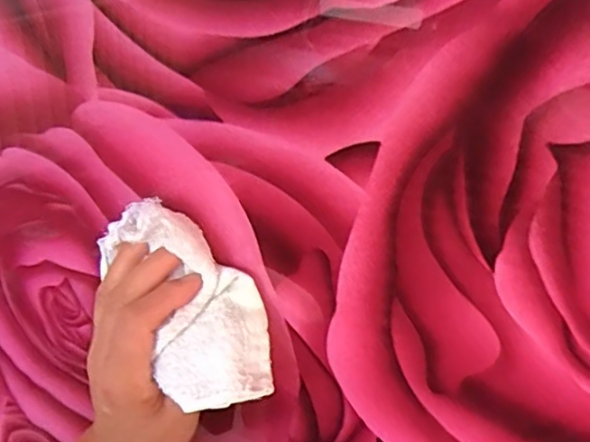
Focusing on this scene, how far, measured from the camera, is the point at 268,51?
0.302 metres

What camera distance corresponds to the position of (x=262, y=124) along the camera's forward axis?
0.322 m

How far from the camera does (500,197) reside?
289mm

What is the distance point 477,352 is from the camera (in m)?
0.332

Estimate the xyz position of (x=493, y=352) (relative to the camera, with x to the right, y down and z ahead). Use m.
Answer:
(0.105, 0.070, 0.329)

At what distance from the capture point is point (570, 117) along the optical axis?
0.259 m

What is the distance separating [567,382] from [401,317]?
0.295 ft

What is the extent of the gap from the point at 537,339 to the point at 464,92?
133 millimetres

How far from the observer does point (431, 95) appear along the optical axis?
282 millimetres

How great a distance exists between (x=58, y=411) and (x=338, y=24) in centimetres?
43.8

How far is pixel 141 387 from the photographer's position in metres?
0.357

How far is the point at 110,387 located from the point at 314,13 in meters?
0.233

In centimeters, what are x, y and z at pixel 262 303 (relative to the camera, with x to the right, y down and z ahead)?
(-1.9, 4.9, 37.2)

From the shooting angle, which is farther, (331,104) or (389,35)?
(331,104)

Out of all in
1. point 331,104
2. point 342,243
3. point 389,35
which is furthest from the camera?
point 342,243

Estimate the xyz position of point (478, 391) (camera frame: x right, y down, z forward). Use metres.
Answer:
(0.101, 0.094, 0.342)

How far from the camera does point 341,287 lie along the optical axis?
35.2cm

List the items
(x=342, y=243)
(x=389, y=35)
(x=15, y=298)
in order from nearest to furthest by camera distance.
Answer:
(x=389, y=35)
(x=342, y=243)
(x=15, y=298)

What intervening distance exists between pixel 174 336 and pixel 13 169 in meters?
0.175

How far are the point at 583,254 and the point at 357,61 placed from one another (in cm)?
13.6

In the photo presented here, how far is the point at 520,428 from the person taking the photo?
1.113 ft

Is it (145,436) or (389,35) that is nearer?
(389,35)
